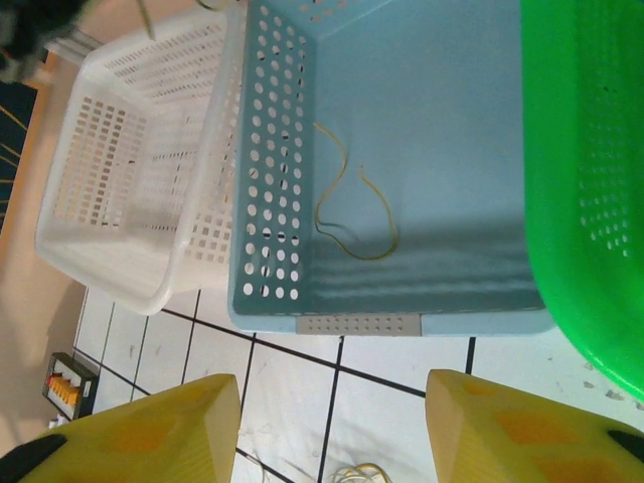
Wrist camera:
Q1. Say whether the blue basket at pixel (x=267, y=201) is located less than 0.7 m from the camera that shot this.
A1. Yes

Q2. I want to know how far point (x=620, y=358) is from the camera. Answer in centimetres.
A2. 13.0 cm

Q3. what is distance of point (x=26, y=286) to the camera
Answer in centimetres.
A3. 63.4 cm

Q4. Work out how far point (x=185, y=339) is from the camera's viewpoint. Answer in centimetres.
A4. 44.2 cm

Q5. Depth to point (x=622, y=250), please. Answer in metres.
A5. 0.189 m

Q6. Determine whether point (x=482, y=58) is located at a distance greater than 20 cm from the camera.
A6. Yes

